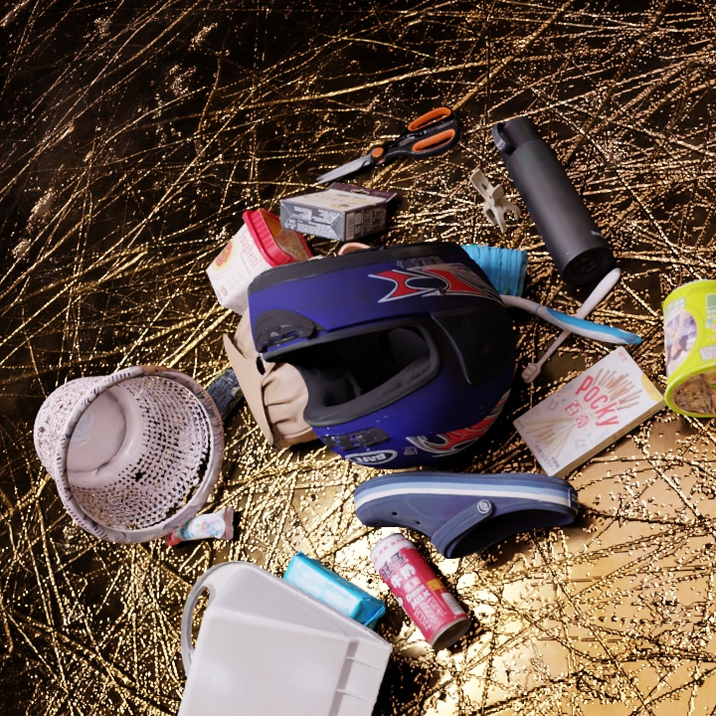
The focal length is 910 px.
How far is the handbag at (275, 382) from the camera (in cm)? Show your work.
Edges: (244, 312), (300, 443)
Real size ≈ 18.5 cm
Size in pixels = √((300 − 244)² + (443 − 312)²) = 142 px
Depth = focal length × real size ÷ size in pixels = 910 × 18.5 ÷ 142 = 118.6 cm
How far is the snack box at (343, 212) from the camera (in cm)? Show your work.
Edges: (280, 201), (386, 221)
Real size ≈ 15.2 cm
Size in pixels = √((386 − 280)² + (221 − 201)²) = 108 px
Depth = focal length × real size ÷ size in pixels = 910 × 15.2 ÷ 108 = 128.1 cm
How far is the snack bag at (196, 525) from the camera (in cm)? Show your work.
Edges: (164, 538), (233, 531)
Real size ≈ 9.1 cm
Size in pixels = √((233 − 164)² + (538 − 531)²) = 69 px
Depth = focal length × real size ÷ size in pixels = 910 × 9.1 ÷ 69 = 120.0 cm
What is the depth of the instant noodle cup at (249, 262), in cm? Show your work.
Edges: (219, 302), (302, 235)
Real size ≈ 15.2 cm
Size in pixels = √((302 − 219)² + (302 − 235)²) = 107 px
Depth = focal length × real size ÷ size in pixels = 910 × 15.2 ÷ 107 = 129.3 cm
